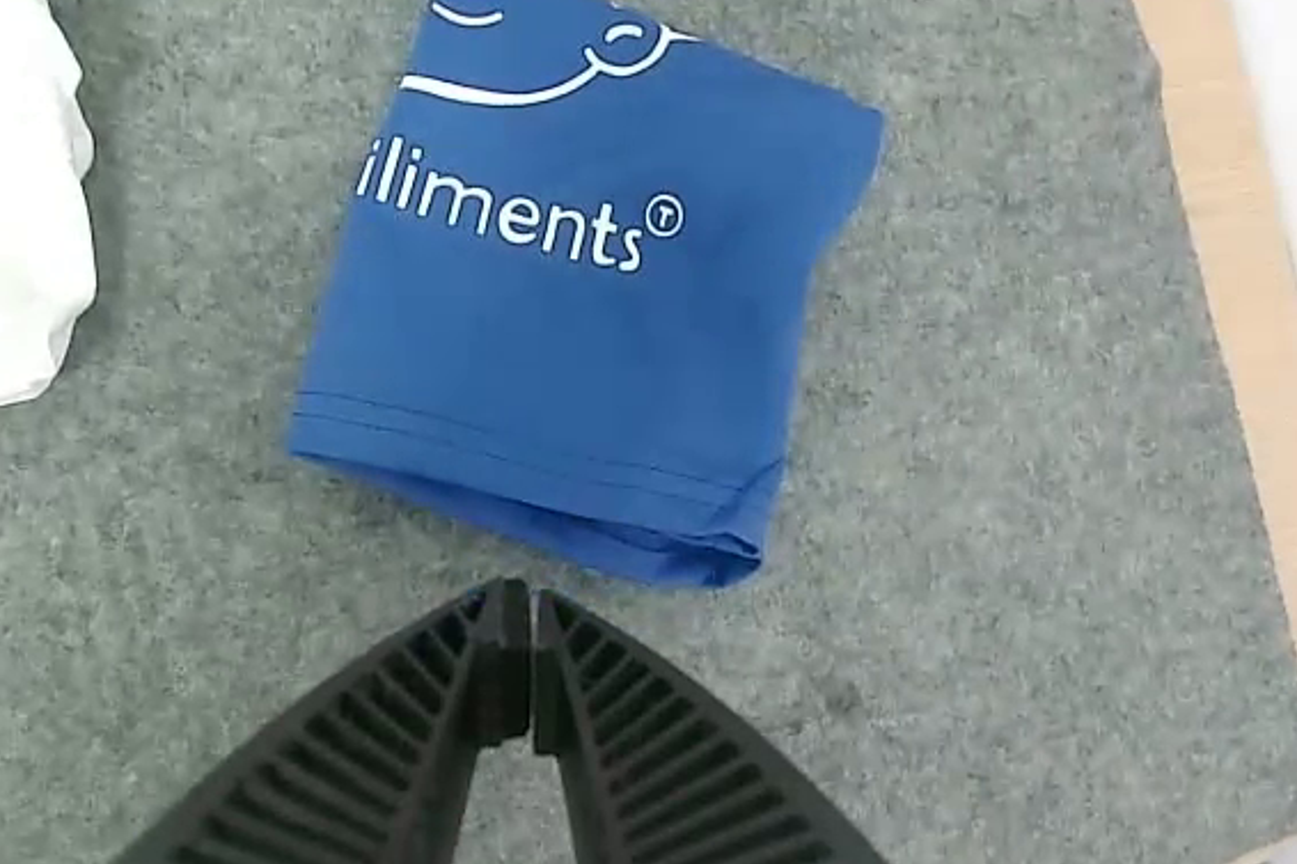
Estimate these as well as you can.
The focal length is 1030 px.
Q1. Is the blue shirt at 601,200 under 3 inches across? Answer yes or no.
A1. No

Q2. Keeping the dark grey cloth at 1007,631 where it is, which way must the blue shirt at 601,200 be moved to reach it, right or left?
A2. Right

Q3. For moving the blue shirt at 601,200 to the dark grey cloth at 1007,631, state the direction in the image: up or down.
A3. Down

